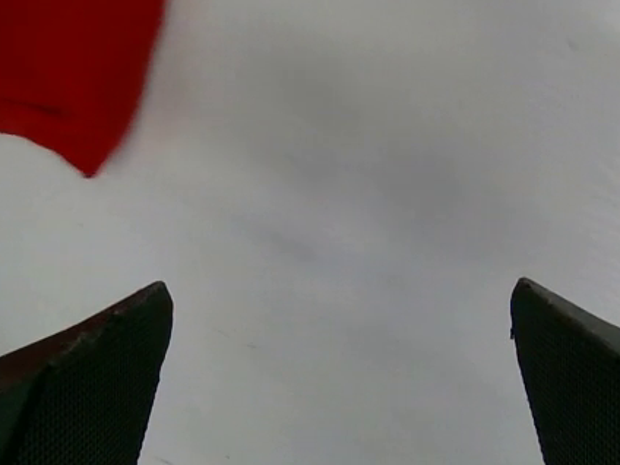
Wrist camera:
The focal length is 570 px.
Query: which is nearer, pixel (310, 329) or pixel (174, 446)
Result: pixel (310, 329)
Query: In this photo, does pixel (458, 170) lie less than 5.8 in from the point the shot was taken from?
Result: no
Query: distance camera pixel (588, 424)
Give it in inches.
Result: 3.9 in
